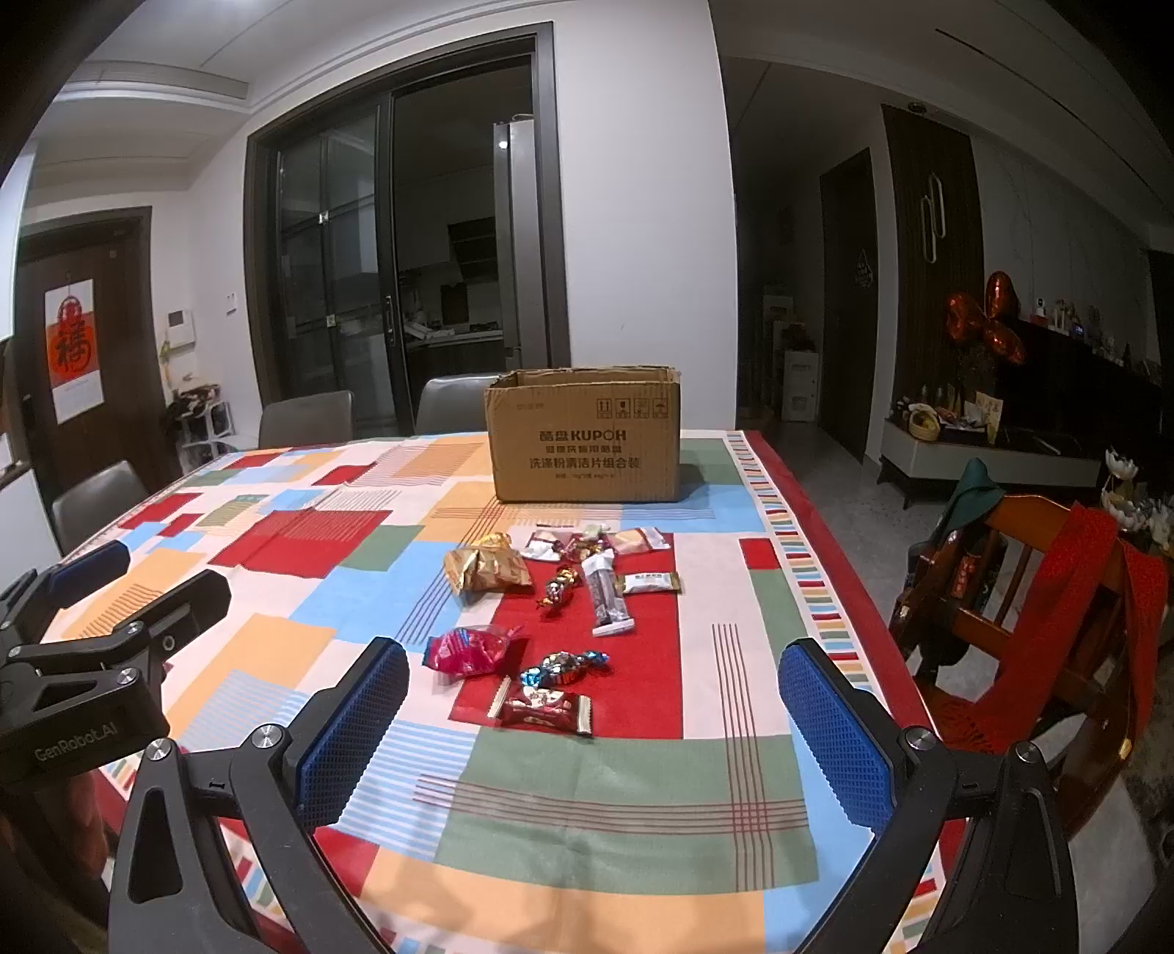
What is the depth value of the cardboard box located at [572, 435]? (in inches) 20.9
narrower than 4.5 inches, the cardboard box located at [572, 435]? No.
